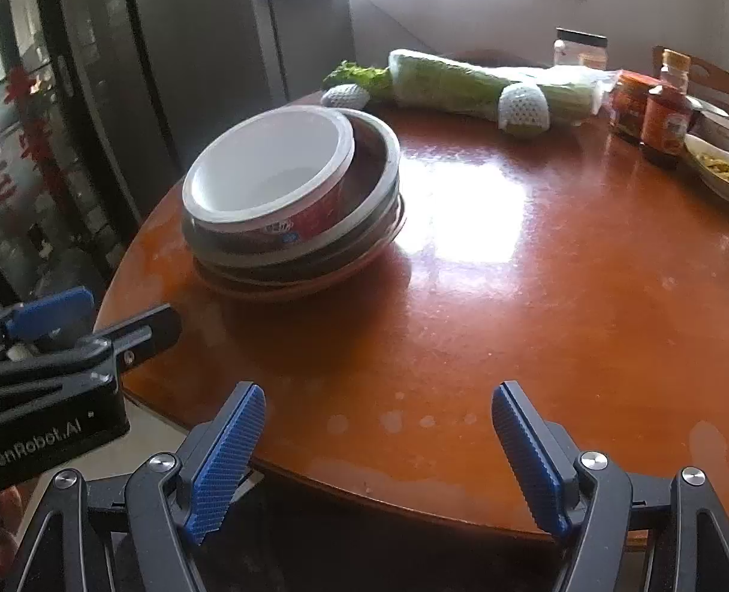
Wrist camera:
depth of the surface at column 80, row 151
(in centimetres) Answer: 124.2 centimetres
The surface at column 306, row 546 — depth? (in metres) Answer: 0.239 metres
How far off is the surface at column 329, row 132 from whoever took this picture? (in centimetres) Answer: 21.4 centimetres
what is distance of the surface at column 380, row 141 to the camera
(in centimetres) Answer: 22.7 centimetres
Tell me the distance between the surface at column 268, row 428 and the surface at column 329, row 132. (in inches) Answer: 6.9 inches
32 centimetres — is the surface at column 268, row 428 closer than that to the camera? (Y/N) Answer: Y
